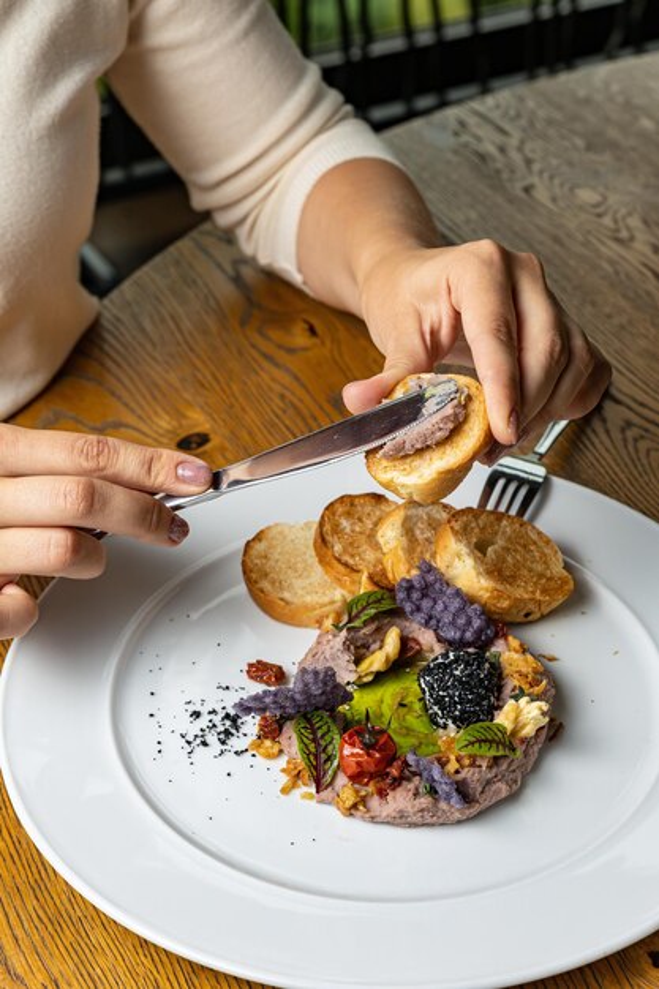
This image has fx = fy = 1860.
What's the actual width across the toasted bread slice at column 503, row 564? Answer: 4.0 cm
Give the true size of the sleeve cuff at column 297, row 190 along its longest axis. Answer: 9.3 cm
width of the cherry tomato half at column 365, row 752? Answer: 2.2 cm
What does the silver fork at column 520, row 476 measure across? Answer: 2.3 cm
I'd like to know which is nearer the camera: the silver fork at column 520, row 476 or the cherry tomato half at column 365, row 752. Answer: The cherry tomato half
